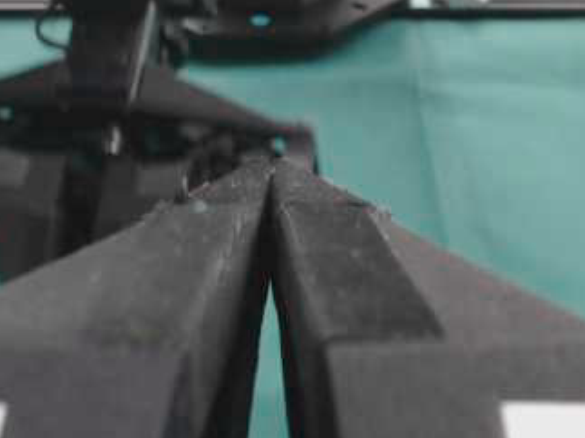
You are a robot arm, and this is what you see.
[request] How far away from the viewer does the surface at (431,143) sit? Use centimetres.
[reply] 60.3 centimetres.
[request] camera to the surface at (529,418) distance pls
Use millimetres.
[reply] 56 millimetres.
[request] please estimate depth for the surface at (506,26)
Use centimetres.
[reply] 69.7 centimetres.
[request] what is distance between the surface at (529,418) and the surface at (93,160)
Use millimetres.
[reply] 300 millimetres.
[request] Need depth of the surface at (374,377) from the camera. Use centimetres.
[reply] 5.8 centimetres.
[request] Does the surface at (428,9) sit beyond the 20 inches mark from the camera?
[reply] Yes.
